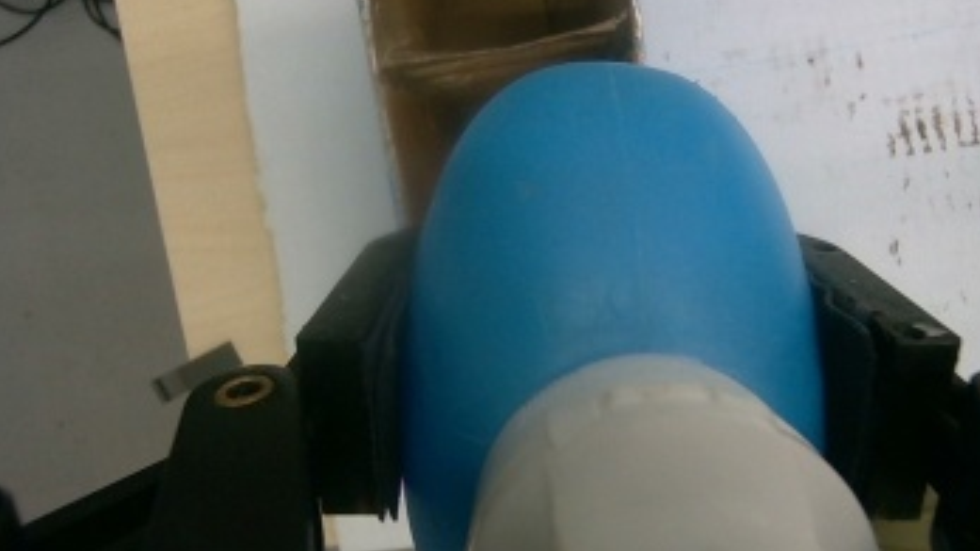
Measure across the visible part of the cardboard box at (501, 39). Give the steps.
Actual size ~ 10.5 cm
Edges: (372, 56), (636, 23)
Size in the image = sqrt((636 - 372)**2 + (56 - 23)**2) = 266 px
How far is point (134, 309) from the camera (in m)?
1.138
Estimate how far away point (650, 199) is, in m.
0.080
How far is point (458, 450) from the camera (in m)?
0.074
